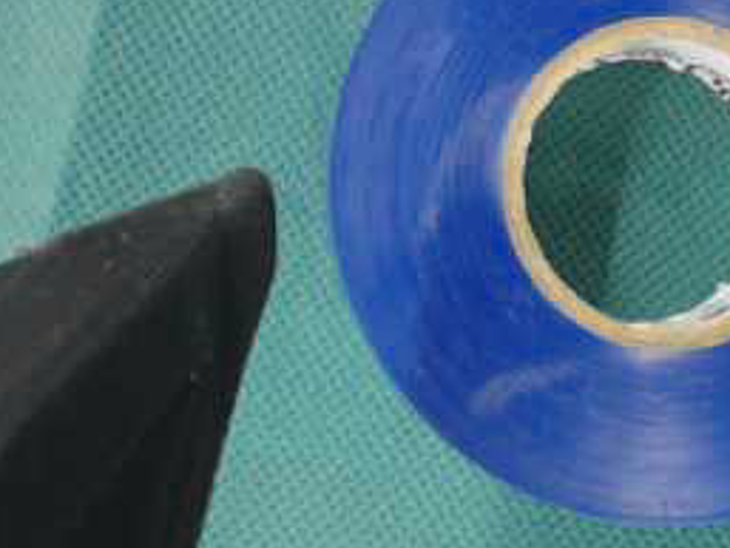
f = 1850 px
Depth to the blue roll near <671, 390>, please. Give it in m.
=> The z-distance from the camera to the blue roll near <671, 390> is 0.20 m.
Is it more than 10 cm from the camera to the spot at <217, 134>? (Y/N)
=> Y.
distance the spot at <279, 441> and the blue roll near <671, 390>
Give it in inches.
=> The distance separating the spot at <279, 441> and the blue roll near <671, 390> is roughly 2 in.
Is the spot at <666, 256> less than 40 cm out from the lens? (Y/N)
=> Y.
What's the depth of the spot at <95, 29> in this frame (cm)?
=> Relative to the camera, the spot at <95, 29> sits at a depth of 22 cm.
